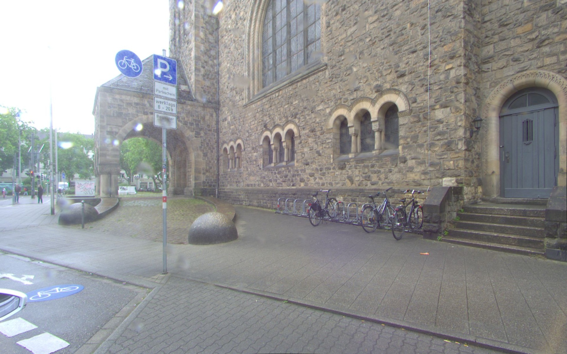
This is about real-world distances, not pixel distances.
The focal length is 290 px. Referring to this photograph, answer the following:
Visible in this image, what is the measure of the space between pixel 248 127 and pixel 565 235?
1433cm

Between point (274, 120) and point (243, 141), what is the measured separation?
134 inches

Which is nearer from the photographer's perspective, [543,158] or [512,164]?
[543,158]

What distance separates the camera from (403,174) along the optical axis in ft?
28.7

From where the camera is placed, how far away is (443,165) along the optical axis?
7807 mm

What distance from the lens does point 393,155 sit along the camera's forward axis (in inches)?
355

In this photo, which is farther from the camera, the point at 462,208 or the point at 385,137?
the point at 385,137

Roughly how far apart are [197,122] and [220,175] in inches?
150

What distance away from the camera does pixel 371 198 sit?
823cm

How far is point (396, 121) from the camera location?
9.42 m

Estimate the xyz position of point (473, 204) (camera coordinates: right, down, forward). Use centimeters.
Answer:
(492, 55, 753)

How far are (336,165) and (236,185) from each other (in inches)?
348

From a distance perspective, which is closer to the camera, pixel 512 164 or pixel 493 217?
pixel 493 217

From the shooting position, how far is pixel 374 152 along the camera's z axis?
973 cm

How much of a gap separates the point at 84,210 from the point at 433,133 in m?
11.6

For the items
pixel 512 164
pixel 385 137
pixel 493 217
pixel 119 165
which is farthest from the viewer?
pixel 119 165

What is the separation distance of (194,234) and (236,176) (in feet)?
36.2

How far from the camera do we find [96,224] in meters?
10.4

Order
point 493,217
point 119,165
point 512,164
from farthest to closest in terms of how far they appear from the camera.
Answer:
1. point 119,165
2. point 512,164
3. point 493,217

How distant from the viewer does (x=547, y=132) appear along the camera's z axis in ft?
23.2

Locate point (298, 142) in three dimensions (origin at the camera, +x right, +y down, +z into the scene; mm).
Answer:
(641, -1716, 13018)

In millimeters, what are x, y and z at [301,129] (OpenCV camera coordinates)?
(792, -2233, 12814)

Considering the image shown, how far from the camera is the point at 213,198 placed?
17180 mm
